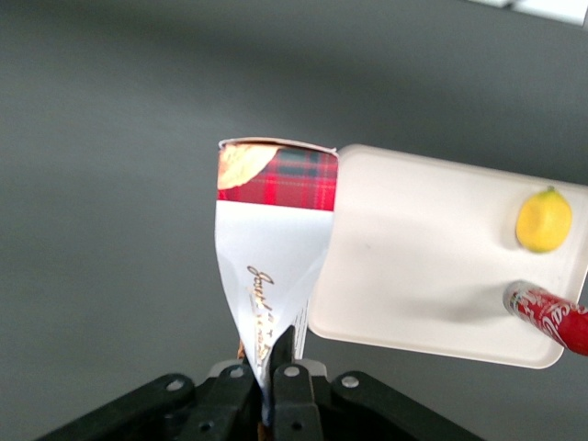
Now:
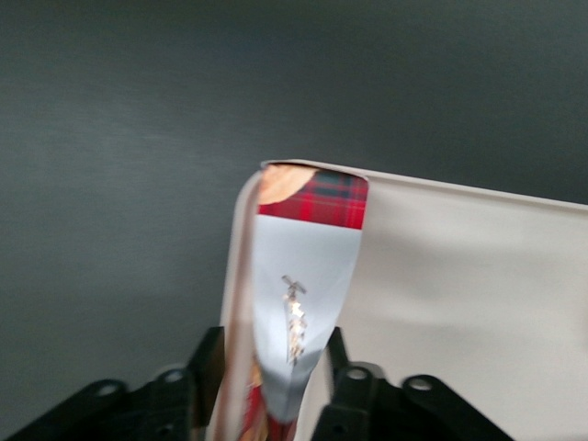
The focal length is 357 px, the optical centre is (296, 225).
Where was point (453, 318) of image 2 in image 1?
[429, 225]
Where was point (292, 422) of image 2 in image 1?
moved
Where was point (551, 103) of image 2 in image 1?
[481, 123]
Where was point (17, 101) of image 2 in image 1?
[235, 115]
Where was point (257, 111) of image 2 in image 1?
[343, 123]
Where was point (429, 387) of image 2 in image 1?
on the gripper
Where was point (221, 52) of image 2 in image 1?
[328, 95]
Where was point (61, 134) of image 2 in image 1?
[253, 131]
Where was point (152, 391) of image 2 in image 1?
on the gripper
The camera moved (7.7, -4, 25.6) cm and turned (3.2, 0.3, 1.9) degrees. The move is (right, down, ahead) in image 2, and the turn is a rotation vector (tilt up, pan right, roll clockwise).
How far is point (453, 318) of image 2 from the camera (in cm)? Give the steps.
In image 1: (429, 225)
Lens distortion: small
With the camera's turn undone = (429, 225) rotated by (-3.2, -0.3, -1.9) degrees = (427, 241)
Disparity in y = 241 - 318 = -77 px
Pixels from centre = 241 - 225 = 16 px
Depth = (focal length * move down - pixels from centre * move ahead) / disparity = (357 * (-4) - 16 * 25.6) / (-77) = (-1428 - 409.6) / (-77) = -1837.6 / (-77) = 23.9 cm
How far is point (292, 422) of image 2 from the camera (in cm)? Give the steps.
In image 1: it moved, so can't triangulate
Estimated depth ≈ 14.0 cm
